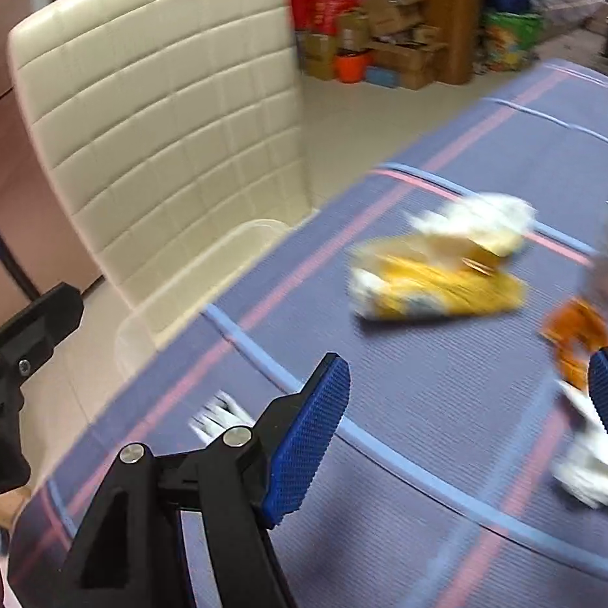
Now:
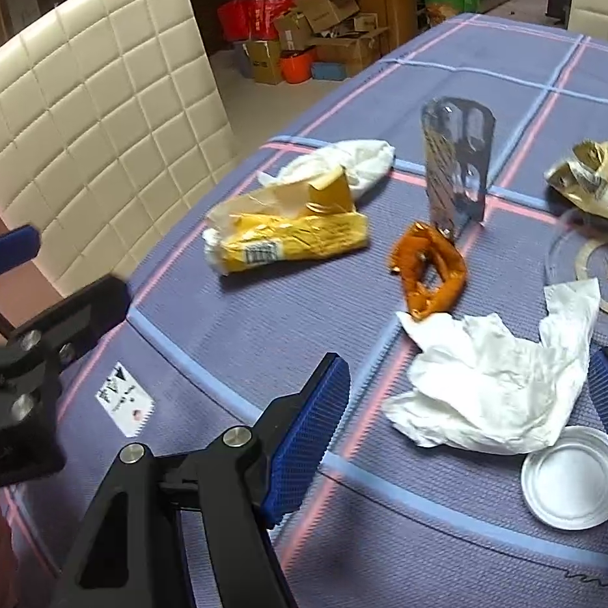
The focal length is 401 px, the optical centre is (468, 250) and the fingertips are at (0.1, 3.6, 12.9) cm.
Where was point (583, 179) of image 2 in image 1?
out of view
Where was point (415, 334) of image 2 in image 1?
[580, 403]
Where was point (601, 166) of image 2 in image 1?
out of view
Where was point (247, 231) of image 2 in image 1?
[400, 278]
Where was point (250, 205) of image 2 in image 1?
[403, 249]
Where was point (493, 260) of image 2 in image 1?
out of view
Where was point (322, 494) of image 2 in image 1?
[486, 547]
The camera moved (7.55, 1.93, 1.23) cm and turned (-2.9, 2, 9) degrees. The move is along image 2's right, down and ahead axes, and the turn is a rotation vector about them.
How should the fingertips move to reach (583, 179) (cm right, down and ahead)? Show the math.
Match in image 1: out of view, so can't triangulate
Estimated depth: about 19.4 cm
Right of the camera: about 5.8 cm
Down from the camera: about -3.6 cm
Offset = (right, down, depth) - fingertips = (5.8, -3.6, 19.4) - (0.1, 3.6, 12.9) = (5.7, -7.2, 6.5) cm
Between the fingers? no
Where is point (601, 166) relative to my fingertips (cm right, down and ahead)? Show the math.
Match in image 1: out of view, so can't triangulate
Estimated depth: about 19.3 cm
Right of the camera: about 6.7 cm
Down from the camera: about -4.3 cm
Offset = (right, down, depth) - fingertips = (6.7, -4.3, 19.3) - (0.1, 3.6, 12.9) = (6.6, -7.9, 6.4) cm
Between the fingers? no
